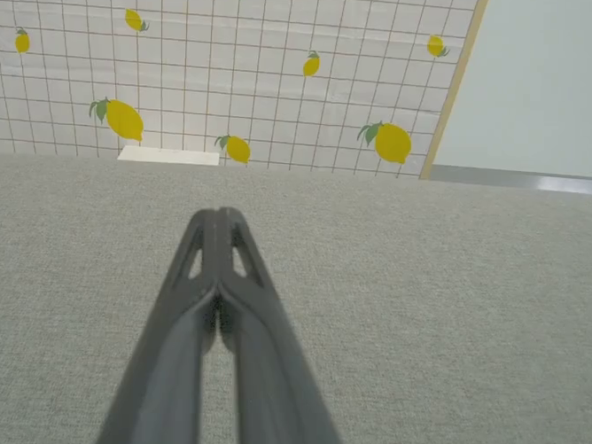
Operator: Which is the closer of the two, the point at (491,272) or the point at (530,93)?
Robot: The point at (491,272).
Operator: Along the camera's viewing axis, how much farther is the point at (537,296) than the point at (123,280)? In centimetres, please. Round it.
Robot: ~7cm.
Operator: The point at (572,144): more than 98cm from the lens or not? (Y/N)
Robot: Y.
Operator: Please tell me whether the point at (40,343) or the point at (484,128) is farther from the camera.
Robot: The point at (484,128).
